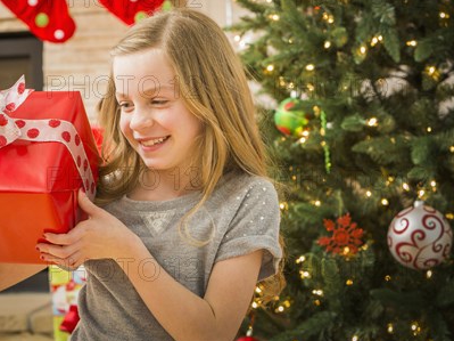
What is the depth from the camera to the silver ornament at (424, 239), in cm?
197.0
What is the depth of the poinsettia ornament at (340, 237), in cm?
211.3
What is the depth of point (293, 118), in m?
2.25
